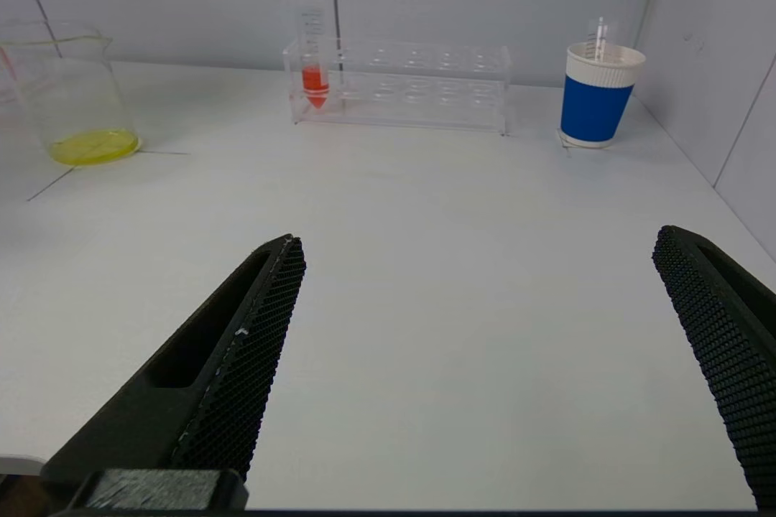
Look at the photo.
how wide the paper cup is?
6.2 cm
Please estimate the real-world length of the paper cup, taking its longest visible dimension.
10.8 cm
